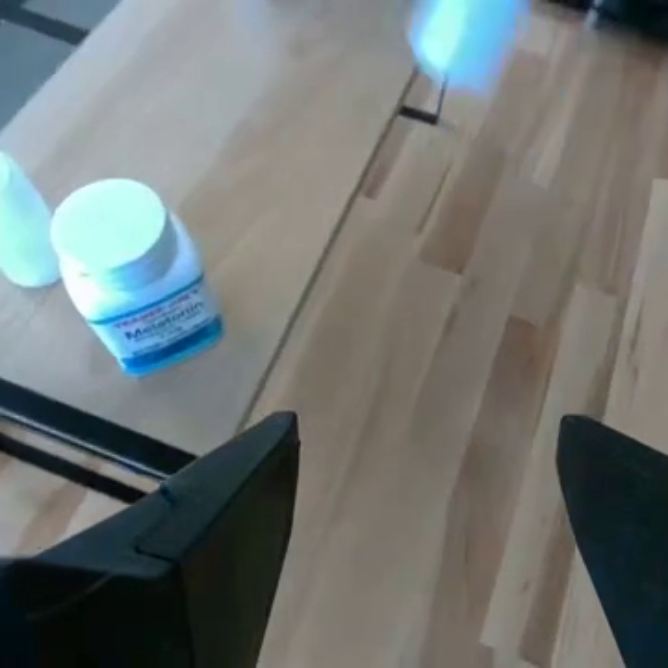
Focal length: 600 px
To push the frosted white bottle at (141, 295) off the nearer of the photo's left and right edges, which side of it do I poke, left or right? Answer in JSON.
=> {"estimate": "right"}
I want a half-size crop that includes the frosted white bottle at (141, 295). Which half do I discard, left or right? Answer in JSON.
=> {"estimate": "right"}
